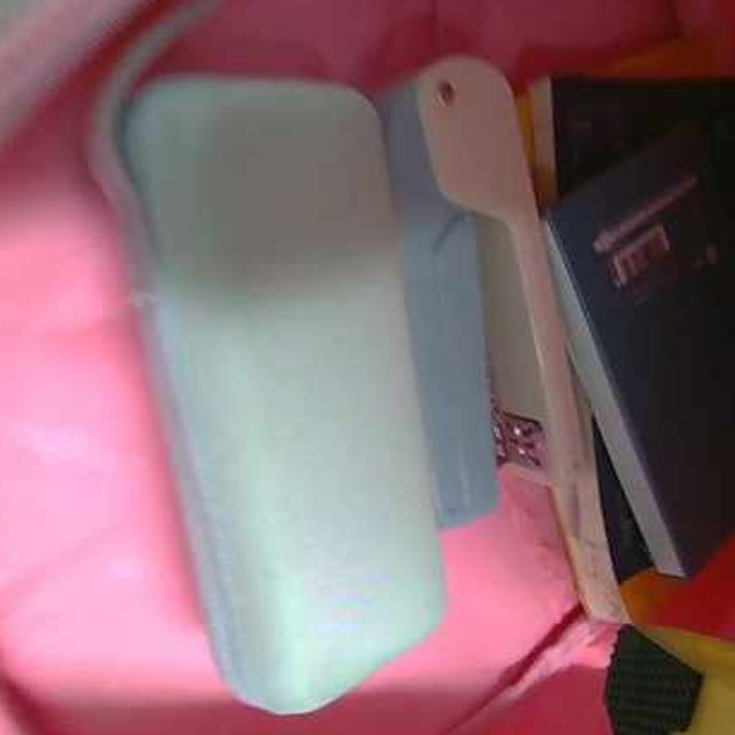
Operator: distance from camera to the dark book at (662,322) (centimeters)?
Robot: Roughly 25 cm.
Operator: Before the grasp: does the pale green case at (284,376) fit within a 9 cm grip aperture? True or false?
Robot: True
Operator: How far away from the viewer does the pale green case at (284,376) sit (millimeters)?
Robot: 188 mm or so.
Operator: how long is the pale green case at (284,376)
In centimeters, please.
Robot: That's around 17 cm.
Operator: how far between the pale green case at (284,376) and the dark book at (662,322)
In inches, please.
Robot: approx 6 in
